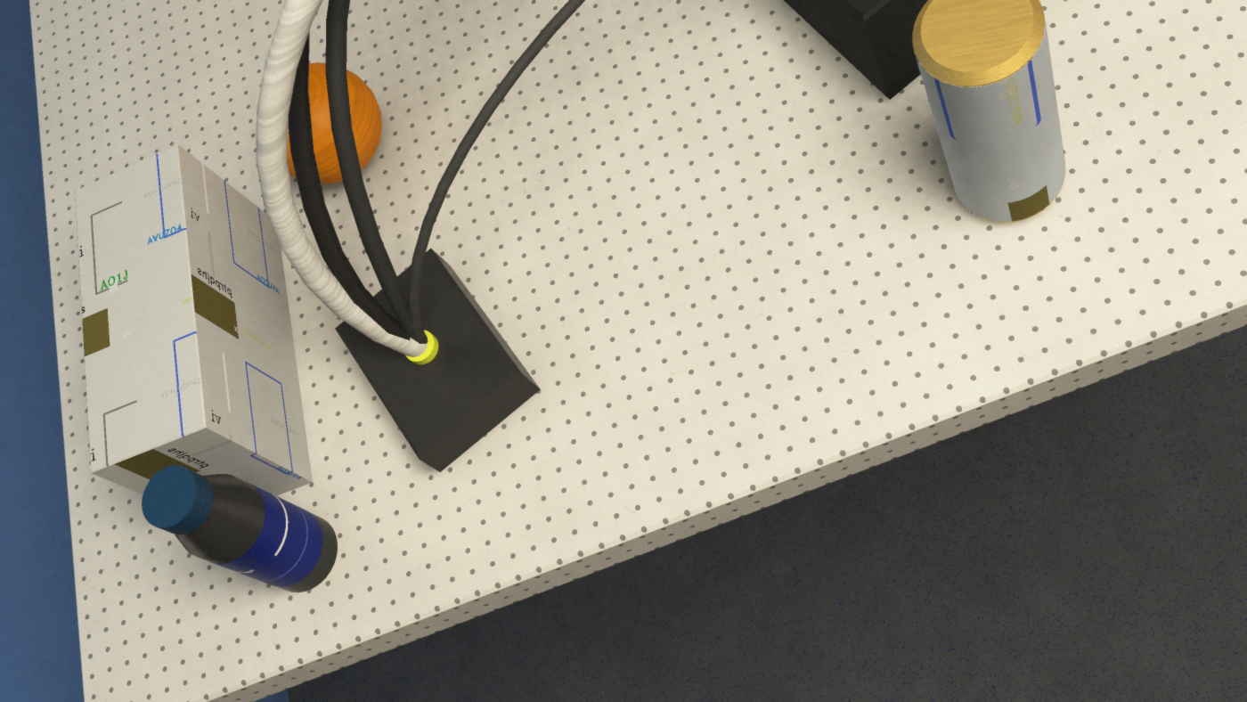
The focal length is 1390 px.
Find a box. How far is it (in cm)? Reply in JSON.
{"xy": [186, 330], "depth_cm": 69.9}
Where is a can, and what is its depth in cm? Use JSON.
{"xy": [993, 103], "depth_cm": 57.1}
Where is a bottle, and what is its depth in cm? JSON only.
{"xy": [241, 527], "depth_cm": 66.3}
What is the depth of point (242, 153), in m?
0.864
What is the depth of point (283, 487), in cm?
75.4
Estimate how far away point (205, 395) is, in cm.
68.3
